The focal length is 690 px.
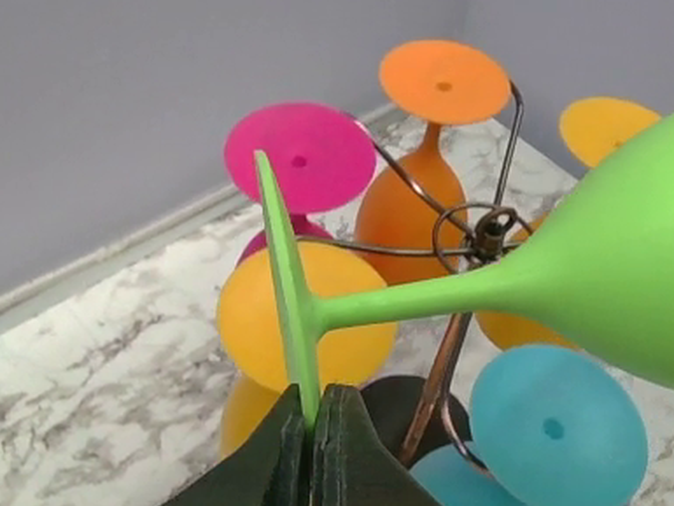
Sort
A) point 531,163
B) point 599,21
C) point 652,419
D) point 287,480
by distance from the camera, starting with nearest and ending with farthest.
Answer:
point 287,480
point 652,419
point 599,21
point 531,163

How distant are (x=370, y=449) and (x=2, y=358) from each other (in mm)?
622

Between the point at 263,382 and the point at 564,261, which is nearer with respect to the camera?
the point at 564,261

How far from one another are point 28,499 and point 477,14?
78.6cm

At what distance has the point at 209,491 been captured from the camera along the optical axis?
0.283ft

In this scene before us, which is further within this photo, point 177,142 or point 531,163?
point 531,163

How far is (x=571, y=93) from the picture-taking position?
0.885 meters

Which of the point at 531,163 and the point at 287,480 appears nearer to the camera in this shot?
the point at 287,480

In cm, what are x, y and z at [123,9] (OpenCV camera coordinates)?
(-17.5, -19.9, 58.6)

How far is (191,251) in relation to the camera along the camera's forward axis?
73.8 cm

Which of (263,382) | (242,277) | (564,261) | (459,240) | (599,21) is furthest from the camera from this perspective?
(599,21)

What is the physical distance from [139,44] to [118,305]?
0.807 ft

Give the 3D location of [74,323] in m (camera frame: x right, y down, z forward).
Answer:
(-0.254, 0.069, 0.666)

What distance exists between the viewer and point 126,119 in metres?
0.658

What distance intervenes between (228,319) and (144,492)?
35.1 cm

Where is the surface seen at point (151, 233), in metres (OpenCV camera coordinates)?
(-0.201, -0.019, 0.754)

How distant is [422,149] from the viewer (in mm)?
434

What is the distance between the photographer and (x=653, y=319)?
14.4 cm

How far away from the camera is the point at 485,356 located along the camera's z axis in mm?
687

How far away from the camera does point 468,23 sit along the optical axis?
958 mm

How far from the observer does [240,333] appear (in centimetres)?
27.9

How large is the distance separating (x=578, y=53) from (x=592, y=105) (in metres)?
0.503

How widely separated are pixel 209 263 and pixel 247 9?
0.253m
